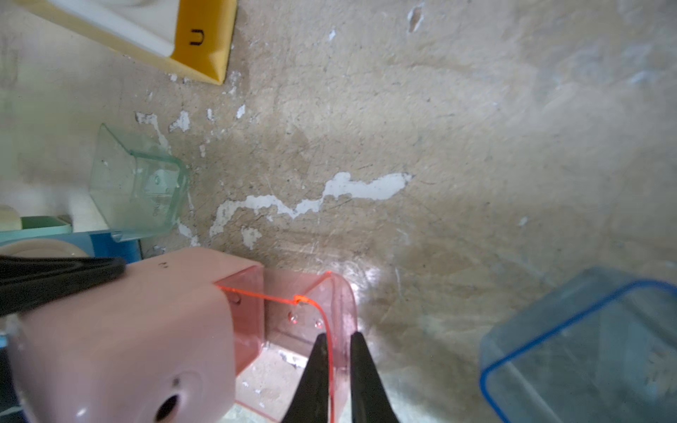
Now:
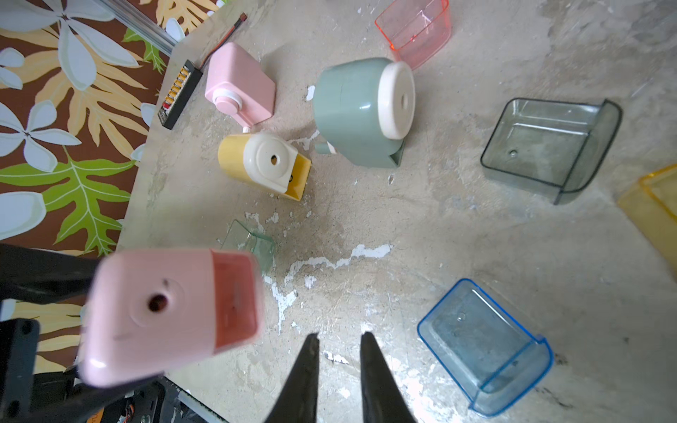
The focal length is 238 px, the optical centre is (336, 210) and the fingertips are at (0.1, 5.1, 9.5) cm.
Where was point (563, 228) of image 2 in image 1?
out of view
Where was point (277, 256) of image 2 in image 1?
[194, 191]
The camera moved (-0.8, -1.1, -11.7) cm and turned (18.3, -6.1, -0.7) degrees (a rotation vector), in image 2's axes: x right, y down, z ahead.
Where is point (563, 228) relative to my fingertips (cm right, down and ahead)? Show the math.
Same point in image 1: out of view, so can't triangulate
Estimated depth ≈ 15.6 cm
Right of the camera = (x - centre x) * depth / focal length = (563 - 336) * 15.6 / 238 = 14.9 cm
Down from the camera = (y - centre y) * depth / focal length = (228 - 210) * 15.6 / 238 = 1.2 cm
Offset = (right, down, depth) - fingertips = (14.9, 1.2, 15.6) - (0.1, 5.1, 9.5) = (14.8, -3.9, 6.1) cm
Is that point where the fingertips would close? no
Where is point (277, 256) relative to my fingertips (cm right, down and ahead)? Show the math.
Same point in image 1: (194, 191)
Lens distortion: small
Without the rotation = (194, 191) rotated by (-18.3, 6.1, 0.7) degrees = (223, 266)
Shift in x = 223 - 277 = -54 px
Pixels from centre = 223 - 336 = -113 px
Depth = (focal length * move right - pixels from centre * move ahead) / shift = (238 * (-0.8) - (-113) * (-11.7)) / (-54) = (-190.4 - 1322.1) / (-54) = -1512.5 / (-54) = 28.0 cm
Right of the camera ≈ -7.0 cm
Down from the camera ≈ 5.0 cm
Offset = (right, down, depth) - fingertips = (-7.0, 5.0, 28.0) - (0.1, 5.1, 9.5) = (-7.1, -0.1, 18.5) cm
Is that point where the fingertips would close? no
